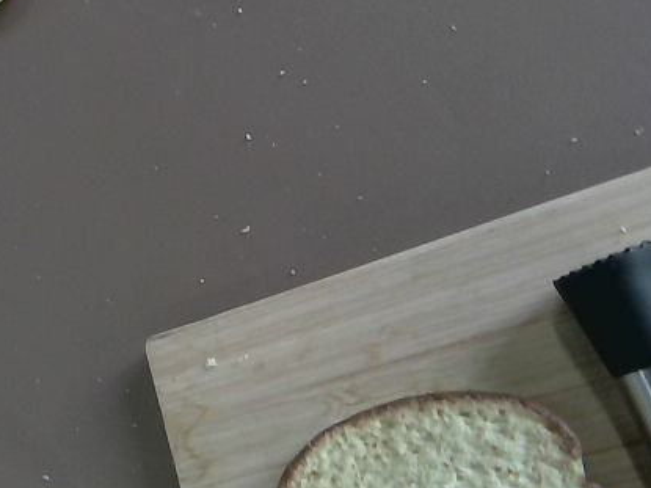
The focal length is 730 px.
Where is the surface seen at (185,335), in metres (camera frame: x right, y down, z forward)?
(-0.056, 0.037, 0.287)

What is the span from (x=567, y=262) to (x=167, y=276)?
162 mm

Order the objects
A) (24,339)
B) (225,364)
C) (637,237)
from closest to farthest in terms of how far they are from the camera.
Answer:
(637,237) < (225,364) < (24,339)

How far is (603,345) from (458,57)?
130 millimetres

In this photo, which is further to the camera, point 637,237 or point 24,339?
point 24,339

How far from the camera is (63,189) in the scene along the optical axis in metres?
0.33

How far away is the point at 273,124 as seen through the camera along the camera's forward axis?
1.026ft

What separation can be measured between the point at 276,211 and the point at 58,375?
0.408 feet

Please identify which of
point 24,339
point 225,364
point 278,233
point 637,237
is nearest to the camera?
point 637,237

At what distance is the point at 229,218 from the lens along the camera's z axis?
0.31 m

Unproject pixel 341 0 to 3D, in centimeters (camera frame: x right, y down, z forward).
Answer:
(0.6, -10.3, 31.5)

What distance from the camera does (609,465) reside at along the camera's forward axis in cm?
24.7

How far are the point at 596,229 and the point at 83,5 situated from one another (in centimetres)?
25.1

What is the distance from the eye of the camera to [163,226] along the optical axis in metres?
0.32

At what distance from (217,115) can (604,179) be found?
6.29 inches

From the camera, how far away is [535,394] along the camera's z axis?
255mm

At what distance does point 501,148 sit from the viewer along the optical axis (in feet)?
0.95

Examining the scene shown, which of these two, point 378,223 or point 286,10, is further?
point 286,10

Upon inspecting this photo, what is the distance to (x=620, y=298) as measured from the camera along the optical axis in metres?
0.23

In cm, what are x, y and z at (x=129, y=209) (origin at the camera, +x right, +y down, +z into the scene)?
(-8.8, -1.6, 32.2)

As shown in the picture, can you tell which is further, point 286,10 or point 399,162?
point 286,10

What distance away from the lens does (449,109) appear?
296mm

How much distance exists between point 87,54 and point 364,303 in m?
0.18
